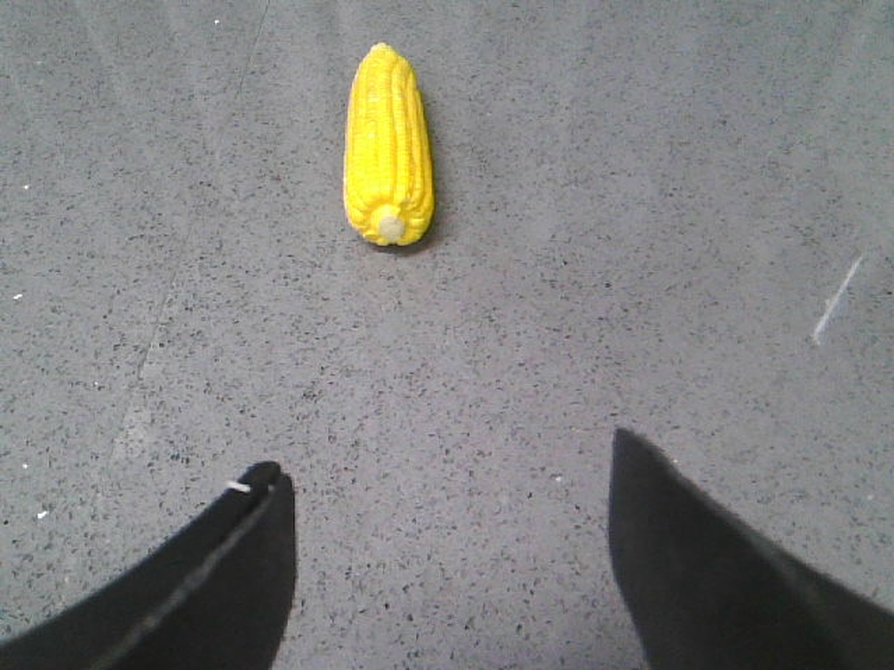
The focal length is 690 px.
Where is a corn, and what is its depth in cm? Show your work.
Pixel: (389, 194)
Opposite edges: (345, 144), (428, 144)
Span in pixels = 428 − 345 = 83 px
Physical span ≈ 4.7 cm
Depth = focal length × physical span / span in pixels = 690 × 4.7 / 83 = 39.1 cm
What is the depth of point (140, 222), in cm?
40.4
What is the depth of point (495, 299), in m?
0.369
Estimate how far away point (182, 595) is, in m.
0.075
